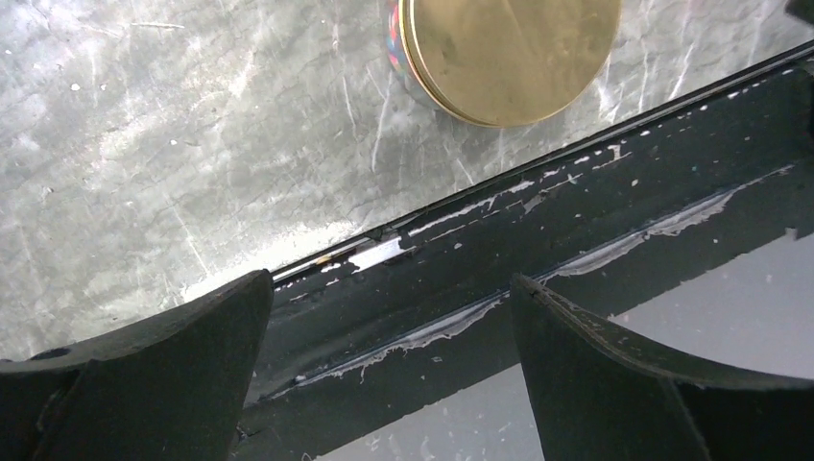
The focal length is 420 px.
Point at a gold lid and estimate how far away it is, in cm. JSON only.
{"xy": [507, 55], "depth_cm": 15.3}
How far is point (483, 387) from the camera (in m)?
0.278
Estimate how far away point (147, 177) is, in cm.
20.2
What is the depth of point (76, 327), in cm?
21.8
